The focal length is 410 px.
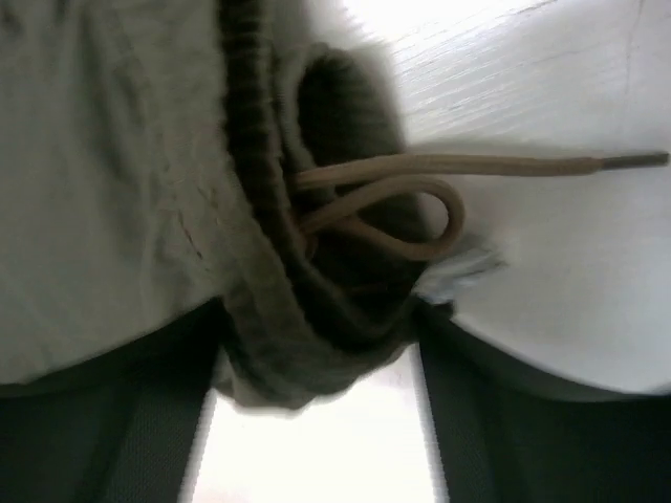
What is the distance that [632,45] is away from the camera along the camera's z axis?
0.336 ft

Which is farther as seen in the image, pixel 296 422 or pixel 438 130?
pixel 296 422

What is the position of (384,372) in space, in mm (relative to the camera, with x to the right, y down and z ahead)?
(23, 54, 192)

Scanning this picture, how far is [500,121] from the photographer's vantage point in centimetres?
12.3

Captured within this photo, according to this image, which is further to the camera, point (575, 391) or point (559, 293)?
point (559, 293)

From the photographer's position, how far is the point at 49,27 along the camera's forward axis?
0.515 feet

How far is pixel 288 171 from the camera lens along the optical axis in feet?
0.40

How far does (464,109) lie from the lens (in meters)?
0.12

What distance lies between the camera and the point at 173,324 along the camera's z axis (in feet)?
0.36

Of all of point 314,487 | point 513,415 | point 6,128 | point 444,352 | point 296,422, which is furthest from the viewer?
point 314,487

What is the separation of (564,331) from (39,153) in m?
0.24

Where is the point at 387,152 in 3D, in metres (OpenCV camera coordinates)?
(0.016, -0.033, 0.130)

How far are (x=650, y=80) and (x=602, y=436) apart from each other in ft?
0.33

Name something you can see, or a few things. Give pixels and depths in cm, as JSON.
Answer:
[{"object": "shorts", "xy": [106, 190], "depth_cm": 18.2}, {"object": "tan drawstring", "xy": [492, 163], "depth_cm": 12.4}]

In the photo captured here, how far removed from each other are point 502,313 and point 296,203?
0.09m

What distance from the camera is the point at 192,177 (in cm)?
12.6

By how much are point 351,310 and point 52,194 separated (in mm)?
170

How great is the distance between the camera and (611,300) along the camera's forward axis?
0.446ft
